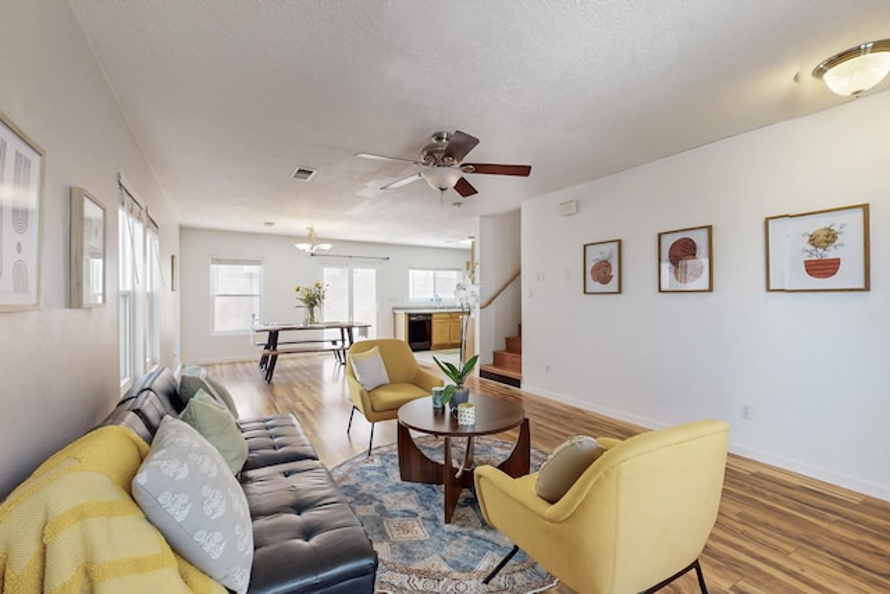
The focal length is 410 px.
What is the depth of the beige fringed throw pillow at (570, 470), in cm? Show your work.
Endpoints: (593, 437), (538, 496)
Physical size ≈ 29.2 cm
Size in the image = sqrt((593 - 538)^2 + (496 - 437)^2) = 81 px
Depth = focal length * physical size / size in the image = 410 * 29.2 / 81 = 147.8 cm
